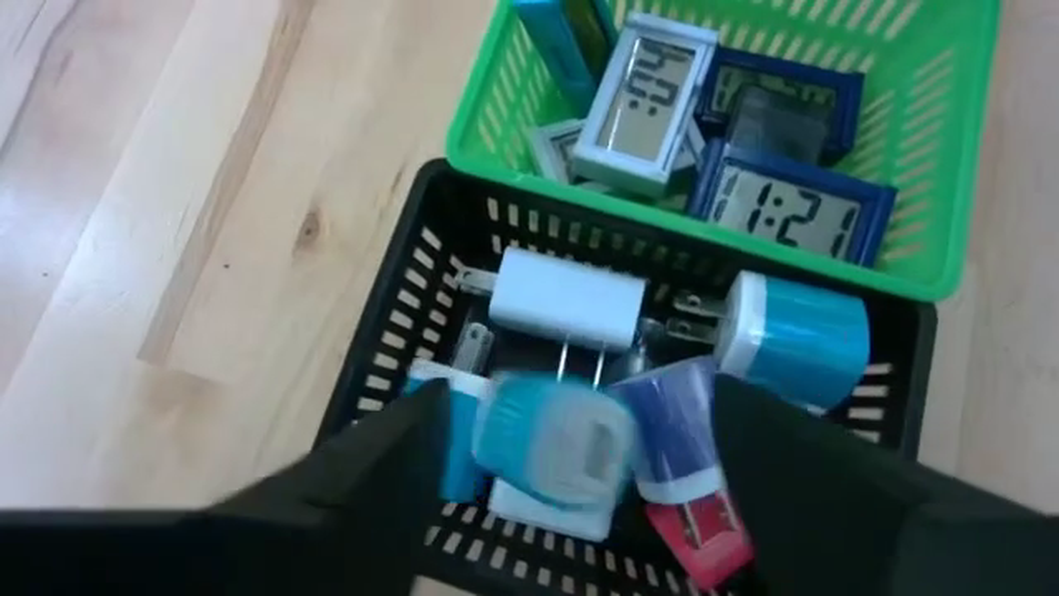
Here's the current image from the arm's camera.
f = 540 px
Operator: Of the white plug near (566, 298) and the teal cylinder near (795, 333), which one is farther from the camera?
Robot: The white plug.
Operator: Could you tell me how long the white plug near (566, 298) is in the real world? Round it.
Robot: 0.05 meters.
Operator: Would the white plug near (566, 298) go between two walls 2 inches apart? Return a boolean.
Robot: True
